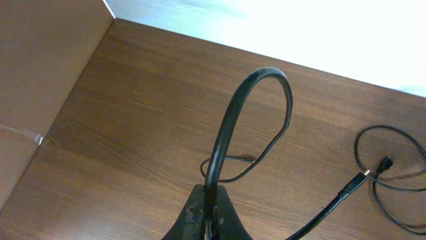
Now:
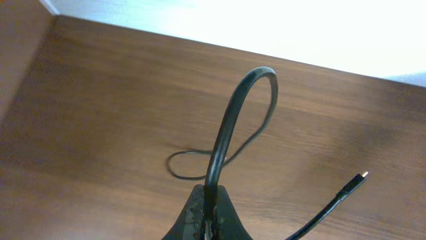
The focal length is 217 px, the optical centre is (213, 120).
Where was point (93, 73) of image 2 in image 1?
[140, 72]
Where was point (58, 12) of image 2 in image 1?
[114, 15]
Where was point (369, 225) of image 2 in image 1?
out of view
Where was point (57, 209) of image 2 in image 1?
[98, 192]
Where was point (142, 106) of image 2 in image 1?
[182, 106]
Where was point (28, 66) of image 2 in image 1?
[86, 62]
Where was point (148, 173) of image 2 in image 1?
[182, 171]
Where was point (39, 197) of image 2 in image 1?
[84, 180]
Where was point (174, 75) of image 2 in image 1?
[214, 79]
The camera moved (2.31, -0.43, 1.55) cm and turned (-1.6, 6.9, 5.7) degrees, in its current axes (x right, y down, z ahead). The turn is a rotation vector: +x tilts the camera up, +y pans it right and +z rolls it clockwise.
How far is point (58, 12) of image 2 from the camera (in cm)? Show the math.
Match in image 1: (114, 15)
Lens distortion: small
Corrected for the turn = (114, 15) rotated by (1.6, -6.9, -5.7) degrees = (67, 12)
Shift in x = 67 - 58 = 9 px, too small to triangulate
Depth ≈ 61.1 cm
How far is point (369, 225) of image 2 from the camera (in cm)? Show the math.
Match in image 1: out of view, so can't triangulate
Depth ≈ 49.7 cm
